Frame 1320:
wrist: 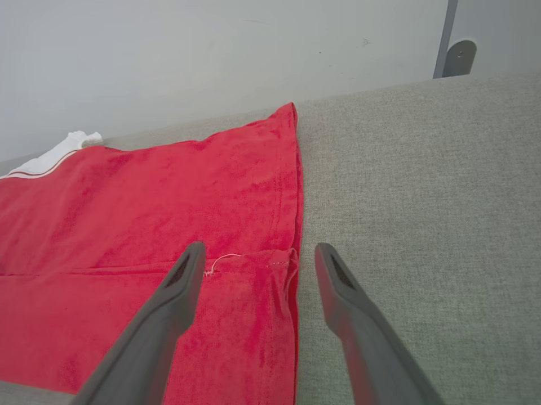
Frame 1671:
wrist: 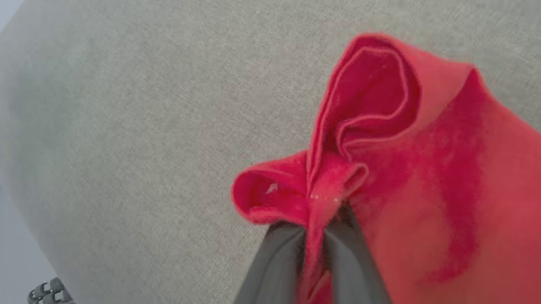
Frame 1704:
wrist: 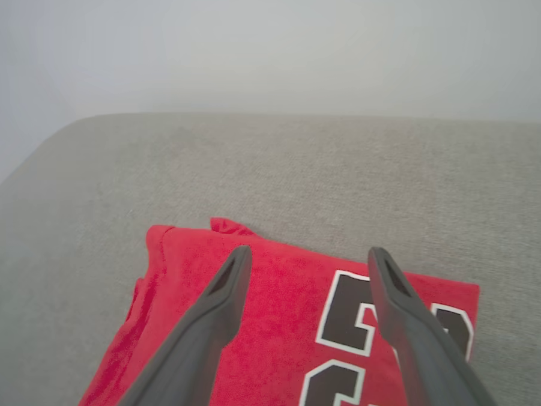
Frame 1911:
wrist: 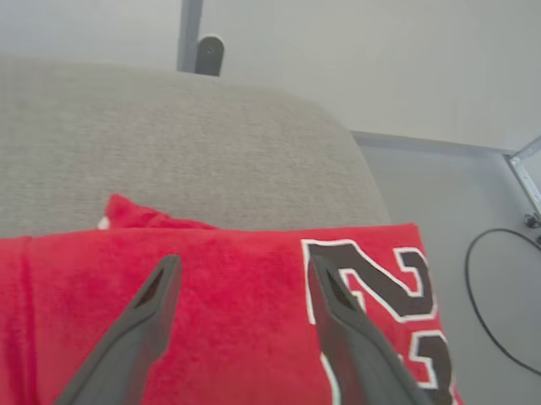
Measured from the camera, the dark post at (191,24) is 43.9 cm away.
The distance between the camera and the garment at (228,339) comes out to 15.5 cm.
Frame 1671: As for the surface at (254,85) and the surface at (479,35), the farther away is the surface at (254,85).
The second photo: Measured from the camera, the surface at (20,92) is 35.4 cm away.
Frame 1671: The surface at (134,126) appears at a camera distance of 26.4 cm.
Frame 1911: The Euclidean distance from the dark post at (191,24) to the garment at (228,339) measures 43.1 cm.
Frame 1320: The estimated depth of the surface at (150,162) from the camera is 28.8 cm.
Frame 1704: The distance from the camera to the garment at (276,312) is 18.1 cm.
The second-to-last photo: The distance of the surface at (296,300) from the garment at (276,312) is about 1.4 cm.
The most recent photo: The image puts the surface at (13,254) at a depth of 14.0 cm.
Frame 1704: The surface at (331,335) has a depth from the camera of 16.2 cm.
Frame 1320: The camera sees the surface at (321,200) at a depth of 21.5 cm.
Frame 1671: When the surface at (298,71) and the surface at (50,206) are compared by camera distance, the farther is the surface at (50,206).
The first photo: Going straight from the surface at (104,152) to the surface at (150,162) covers 6.5 cm.
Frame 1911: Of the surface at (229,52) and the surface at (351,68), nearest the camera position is the surface at (229,52).
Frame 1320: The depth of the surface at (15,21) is 39.8 cm.
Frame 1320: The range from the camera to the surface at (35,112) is 55.7 cm.
